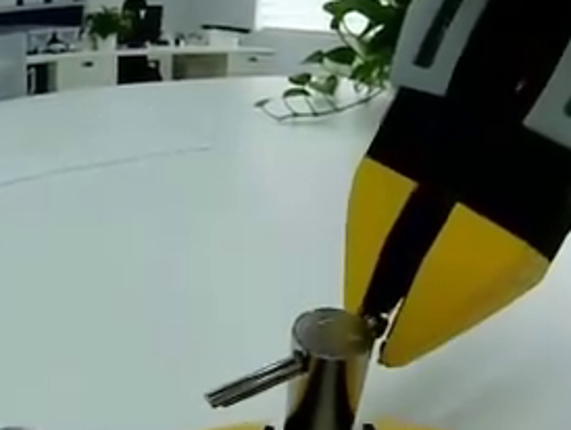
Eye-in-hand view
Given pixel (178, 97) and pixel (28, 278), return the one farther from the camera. pixel (178, 97)
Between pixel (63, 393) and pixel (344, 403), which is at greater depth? pixel (63, 393)
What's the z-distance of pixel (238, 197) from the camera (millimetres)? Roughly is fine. 350
